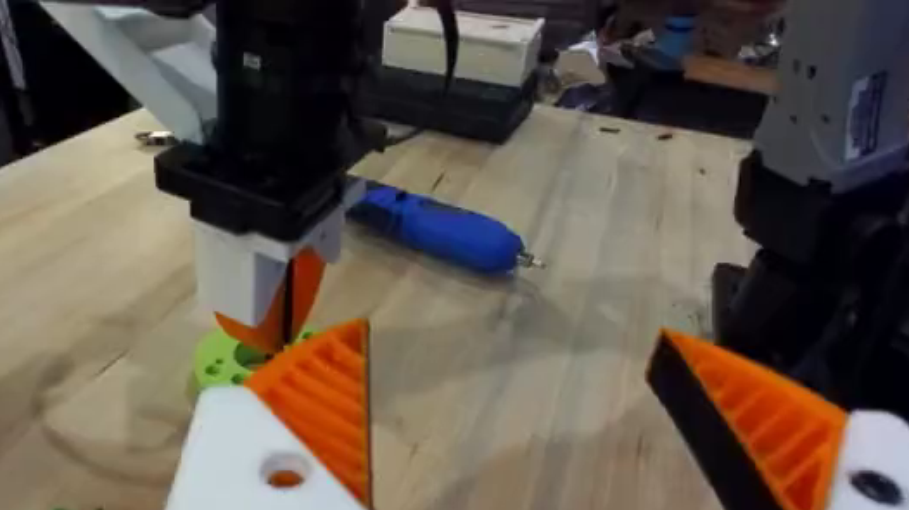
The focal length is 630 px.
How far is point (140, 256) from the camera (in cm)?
53.8
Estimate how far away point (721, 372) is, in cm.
17.3
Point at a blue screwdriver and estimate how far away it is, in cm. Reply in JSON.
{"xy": [462, 235], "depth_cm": 52.1}
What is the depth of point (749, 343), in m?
0.453
